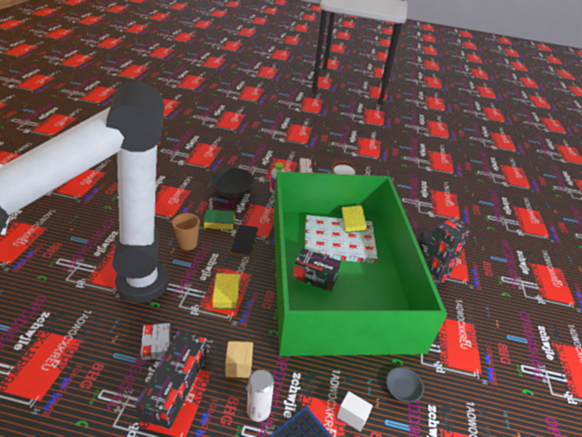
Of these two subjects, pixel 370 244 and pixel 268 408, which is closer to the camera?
pixel 268 408

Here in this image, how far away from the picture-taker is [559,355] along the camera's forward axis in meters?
1.175

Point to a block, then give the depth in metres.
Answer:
[354, 411], 0.951 metres

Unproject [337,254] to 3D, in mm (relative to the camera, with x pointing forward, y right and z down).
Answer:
(1378, 151, 116)

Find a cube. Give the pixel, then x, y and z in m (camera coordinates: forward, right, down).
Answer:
[239,359], at (1.022, -0.121, 0.334)

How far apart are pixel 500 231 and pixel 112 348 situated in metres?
1.359

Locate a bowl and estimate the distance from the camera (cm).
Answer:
(232,182), 166.1 cm

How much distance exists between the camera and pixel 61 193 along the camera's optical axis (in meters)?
1.532

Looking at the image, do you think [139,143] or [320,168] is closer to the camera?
[139,143]

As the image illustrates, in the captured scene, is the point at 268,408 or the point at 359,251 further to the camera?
the point at 359,251

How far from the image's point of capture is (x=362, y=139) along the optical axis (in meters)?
2.046

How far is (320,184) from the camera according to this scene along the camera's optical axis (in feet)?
4.883

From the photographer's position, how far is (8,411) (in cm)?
94.9

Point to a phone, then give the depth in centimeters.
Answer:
(243, 240), 141.5 centimeters

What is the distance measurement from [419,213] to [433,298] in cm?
59.4

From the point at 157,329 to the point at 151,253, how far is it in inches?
7.66

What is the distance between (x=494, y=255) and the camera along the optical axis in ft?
4.848

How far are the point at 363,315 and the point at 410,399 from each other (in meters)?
0.240

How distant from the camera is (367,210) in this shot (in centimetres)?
157.6

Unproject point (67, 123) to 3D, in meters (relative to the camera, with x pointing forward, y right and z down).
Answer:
(1.906, -0.970, -0.413)

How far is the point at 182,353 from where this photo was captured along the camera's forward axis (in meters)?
1.009
